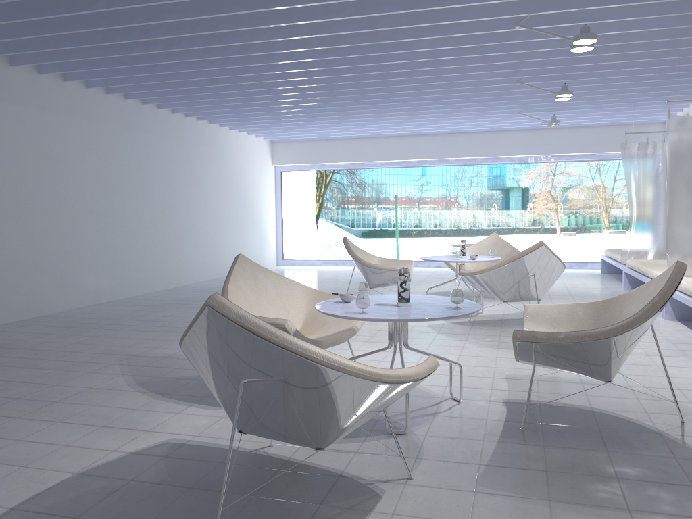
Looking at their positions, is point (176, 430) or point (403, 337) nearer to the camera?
point (176, 430)

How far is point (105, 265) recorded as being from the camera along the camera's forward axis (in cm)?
709

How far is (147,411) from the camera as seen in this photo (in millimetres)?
3059

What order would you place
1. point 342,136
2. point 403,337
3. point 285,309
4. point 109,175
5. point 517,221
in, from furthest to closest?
point 517,221 → point 342,136 → point 109,175 → point 285,309 → point 403,337

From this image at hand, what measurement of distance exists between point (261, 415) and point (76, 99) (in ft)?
19.1

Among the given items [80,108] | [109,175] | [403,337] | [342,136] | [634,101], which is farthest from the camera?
[342,136]

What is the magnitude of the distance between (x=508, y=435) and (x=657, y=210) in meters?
5.91

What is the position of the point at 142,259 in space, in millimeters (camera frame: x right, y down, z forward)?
(-2643, -4, 7798)

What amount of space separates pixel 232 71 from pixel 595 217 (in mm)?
8438

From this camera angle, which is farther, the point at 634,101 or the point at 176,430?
the point at 634,101

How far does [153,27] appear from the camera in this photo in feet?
16.1

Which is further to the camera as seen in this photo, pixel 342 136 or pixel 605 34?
pixel 342 136

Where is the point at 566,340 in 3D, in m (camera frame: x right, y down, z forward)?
(0.93, 0.34, 2.53)

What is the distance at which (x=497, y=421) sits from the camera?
2.85 meters

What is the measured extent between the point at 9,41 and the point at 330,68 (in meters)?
2.99

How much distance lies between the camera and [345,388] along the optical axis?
5.97 feet

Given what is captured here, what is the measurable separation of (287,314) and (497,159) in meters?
8.01

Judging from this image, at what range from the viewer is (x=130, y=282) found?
7561 mm

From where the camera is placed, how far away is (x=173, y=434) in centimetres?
272

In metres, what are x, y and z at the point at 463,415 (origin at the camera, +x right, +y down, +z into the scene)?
(0.57, 0.76, 2.94)

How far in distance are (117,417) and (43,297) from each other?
380 centimetres

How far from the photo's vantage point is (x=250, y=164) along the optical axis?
10884mm

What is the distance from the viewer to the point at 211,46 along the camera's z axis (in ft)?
17.0
